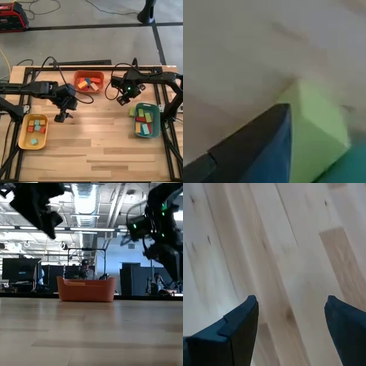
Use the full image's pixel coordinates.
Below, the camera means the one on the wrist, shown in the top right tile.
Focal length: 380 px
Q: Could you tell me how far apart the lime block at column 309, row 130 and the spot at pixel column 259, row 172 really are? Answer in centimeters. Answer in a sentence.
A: The segment joining the lime block at column 309, row 130 and the spot at pixel column 259, row 172 has a length of 8.8 centimeters.
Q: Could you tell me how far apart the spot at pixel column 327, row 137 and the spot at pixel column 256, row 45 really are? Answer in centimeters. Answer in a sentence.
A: The segment joining the spot at pixel column 327, row 137 and the spot at pixel column 256, row 45 has a length of 5.2 centimeters.
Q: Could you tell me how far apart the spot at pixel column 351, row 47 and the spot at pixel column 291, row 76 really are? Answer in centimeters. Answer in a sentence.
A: The segment joining the spot at pixel column 351, row 47 and the spot at pixel column 291, row 76 has a length of 3.2 centimeters.
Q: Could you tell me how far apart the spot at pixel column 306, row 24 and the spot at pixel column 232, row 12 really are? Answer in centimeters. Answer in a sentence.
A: The segment joining the spot at pixel column 306, row 24 and the spot at pixel column 232, row 12 has a length of 3.3 centimeters.
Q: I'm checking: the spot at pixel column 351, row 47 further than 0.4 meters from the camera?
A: Nope
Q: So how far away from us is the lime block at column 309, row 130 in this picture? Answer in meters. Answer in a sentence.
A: The lime block at column 309, row 130 lies at roughly 0.165 meters from the camera.
